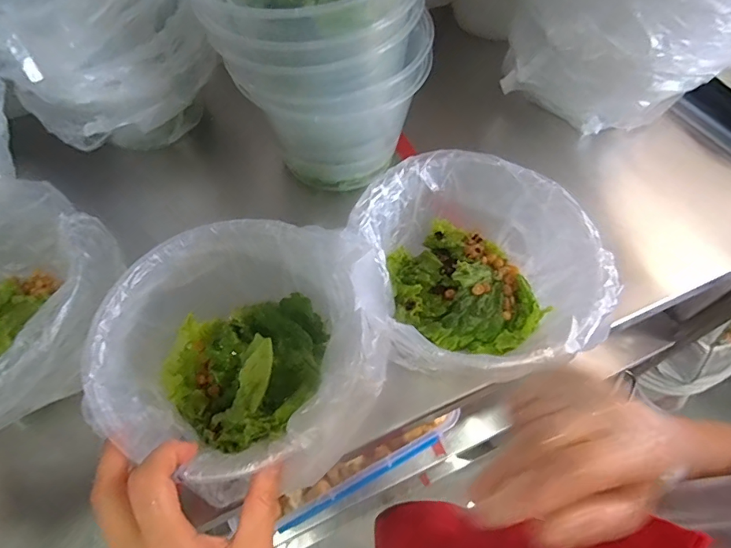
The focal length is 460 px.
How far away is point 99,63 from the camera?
376 mm

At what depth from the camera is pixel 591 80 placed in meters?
0.43

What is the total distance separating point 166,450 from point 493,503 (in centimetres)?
16.7

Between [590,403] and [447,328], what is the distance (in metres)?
0.14

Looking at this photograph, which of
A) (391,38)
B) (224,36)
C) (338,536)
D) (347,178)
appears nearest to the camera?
(224,36)

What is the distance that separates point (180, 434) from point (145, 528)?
0.252 feet

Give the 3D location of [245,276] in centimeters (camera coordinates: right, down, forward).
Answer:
(-9.5, 0.2, 36.6)

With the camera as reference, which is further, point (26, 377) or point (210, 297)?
point (210, 297)

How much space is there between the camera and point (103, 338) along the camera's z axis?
11.35 inches

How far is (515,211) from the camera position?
1.230ft

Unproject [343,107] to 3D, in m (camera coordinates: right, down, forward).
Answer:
(-0.017, -0.127, 0.354)

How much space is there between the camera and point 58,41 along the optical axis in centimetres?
33.7

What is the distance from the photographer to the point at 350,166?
1.397 feet

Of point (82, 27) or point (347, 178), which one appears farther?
point (347, 178)

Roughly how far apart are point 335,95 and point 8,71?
0.27m

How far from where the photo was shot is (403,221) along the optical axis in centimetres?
37.7

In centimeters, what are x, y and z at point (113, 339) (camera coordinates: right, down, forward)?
(-16.3, 4.2, 29.8)

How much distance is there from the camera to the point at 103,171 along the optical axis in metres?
0.51

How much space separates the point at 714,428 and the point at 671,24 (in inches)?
12.10

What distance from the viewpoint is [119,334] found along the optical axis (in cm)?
30.3

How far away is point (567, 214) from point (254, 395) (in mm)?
260

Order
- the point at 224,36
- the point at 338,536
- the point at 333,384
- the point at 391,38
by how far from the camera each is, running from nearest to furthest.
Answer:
the point at 333,384 < the point at 224,36 < the point at 391,38 < the point at 338,536

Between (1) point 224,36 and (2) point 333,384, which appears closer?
(2) point 333,384
